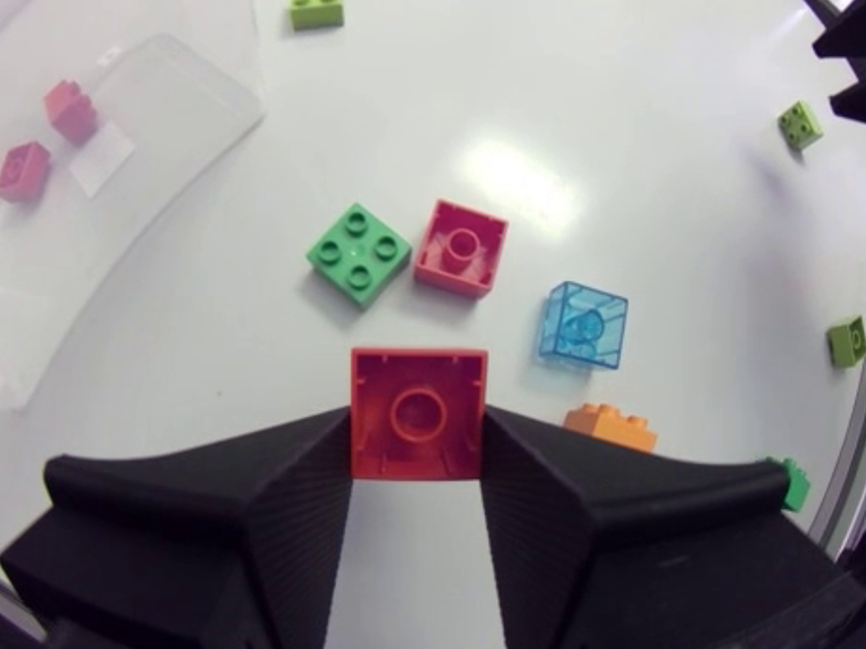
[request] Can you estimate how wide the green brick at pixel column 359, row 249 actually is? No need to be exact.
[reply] About 3 cm.
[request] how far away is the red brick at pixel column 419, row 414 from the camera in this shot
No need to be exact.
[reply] About 11 cm.
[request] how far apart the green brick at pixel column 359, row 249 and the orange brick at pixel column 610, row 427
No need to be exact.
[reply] About 12 cm.
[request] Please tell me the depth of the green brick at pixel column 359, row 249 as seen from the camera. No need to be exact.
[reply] About 17 cm.
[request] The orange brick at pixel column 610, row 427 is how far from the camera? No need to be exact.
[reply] About 15 cm.
